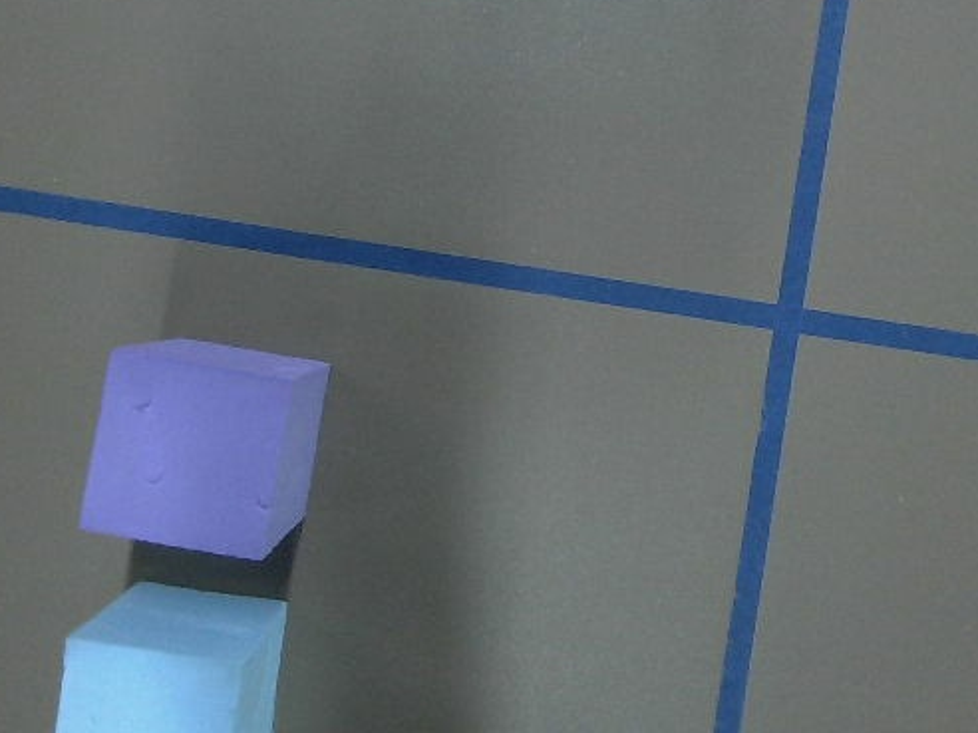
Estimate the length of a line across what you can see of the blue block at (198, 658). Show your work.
Physical size ≈ 7.6 cm
Opposite edges: (64, 658), (279, 658)
Apparent size = 279 − 64 = 215 px
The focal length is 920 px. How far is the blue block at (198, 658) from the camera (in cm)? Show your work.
Distance from the camera = focal length × physical size ÷ apparent size = 920 × 7.6 ÷ 215 = 32.5 cm
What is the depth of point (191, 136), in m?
0.365
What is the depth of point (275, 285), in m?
0.363
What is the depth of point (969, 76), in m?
0.365
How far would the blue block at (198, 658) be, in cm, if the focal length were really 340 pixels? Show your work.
Distance from the camera = focal length × physical size ÷ apparent size = 340 × 7.6 ÷ 215 = 12.0 cm
